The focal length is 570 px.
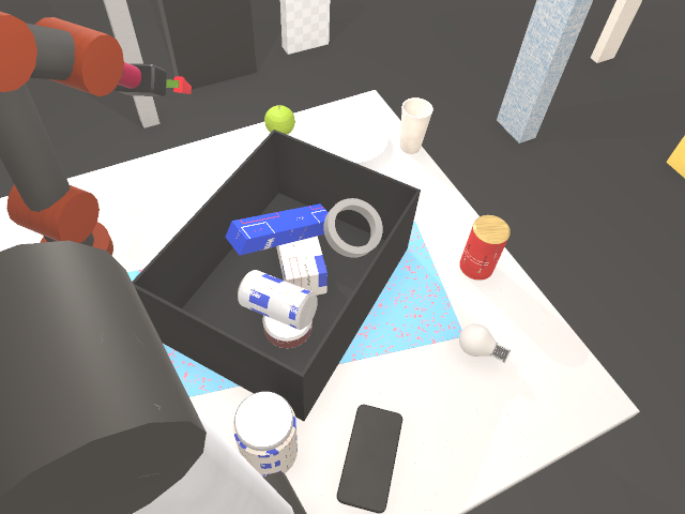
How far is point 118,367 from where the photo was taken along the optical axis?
218mm

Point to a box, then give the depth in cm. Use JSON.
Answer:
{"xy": [276, 228], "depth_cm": 92.3}

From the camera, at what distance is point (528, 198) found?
2.163m

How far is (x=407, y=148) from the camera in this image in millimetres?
1271

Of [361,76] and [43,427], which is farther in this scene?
[361,76]

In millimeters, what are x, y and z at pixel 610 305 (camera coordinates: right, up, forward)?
(892, -162, 1892)

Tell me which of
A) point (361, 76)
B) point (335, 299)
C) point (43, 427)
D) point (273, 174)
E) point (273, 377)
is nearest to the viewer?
point (43, 427)

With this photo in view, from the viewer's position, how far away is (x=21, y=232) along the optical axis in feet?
3.626

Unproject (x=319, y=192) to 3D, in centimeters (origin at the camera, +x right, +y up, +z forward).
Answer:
(-4.5, 12.8, 112.3)

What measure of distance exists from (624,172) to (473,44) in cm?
97.3

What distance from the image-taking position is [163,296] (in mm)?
940

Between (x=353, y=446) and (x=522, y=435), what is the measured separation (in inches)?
10.78

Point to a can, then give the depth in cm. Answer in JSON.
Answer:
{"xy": [484, 246], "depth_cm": 100.3}

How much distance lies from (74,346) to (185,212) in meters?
0.970

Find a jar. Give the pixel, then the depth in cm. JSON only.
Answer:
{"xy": [267, 433], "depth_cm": 75.5}

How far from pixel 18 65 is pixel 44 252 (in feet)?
2.079

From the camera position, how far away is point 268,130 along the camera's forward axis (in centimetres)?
127.8

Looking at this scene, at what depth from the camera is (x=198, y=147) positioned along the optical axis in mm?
1266

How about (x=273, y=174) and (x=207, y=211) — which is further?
(x=273, y=174)

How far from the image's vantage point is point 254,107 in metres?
2.402
